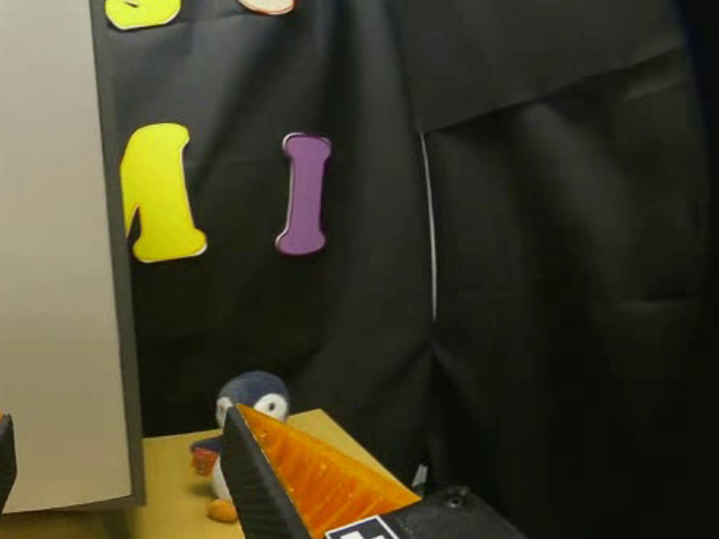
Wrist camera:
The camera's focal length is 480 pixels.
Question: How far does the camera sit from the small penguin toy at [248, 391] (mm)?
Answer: About 565 millimeters from the camera.

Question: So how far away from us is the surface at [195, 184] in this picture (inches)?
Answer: Its depth is about 34.0 inches.

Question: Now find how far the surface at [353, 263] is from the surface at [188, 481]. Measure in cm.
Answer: I get 60.9 centimeters.

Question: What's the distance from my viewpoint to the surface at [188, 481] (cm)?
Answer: It's roughly 63.0 centimeters from the lens.

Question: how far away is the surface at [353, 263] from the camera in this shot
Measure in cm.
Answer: Depth: 105.6 centimeters.

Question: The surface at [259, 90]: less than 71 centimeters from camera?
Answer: no

